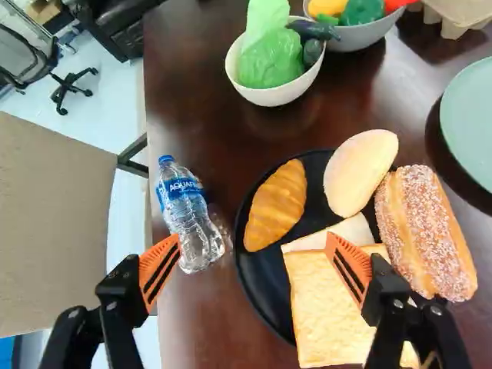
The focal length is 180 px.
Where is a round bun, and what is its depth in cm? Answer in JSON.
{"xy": [360, 174], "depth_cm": 20.6}
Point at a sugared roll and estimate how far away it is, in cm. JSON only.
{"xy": [427, 231], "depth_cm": 16.4}
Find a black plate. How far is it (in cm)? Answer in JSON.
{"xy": [255, 296], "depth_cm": 23.5}
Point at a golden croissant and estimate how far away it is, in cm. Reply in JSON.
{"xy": [278, 206], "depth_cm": 23.1}
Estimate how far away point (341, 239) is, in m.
0.15
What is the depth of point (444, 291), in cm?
16.1
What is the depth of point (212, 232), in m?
0.25
